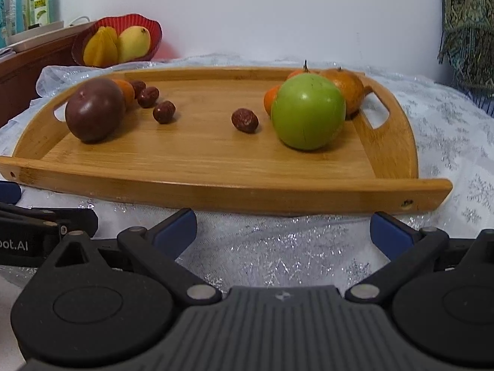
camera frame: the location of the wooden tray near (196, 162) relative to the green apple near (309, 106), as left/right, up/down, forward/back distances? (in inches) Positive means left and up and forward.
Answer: (+3.3, -1.6, +0.3)
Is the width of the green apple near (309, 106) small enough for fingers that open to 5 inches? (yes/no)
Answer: yes
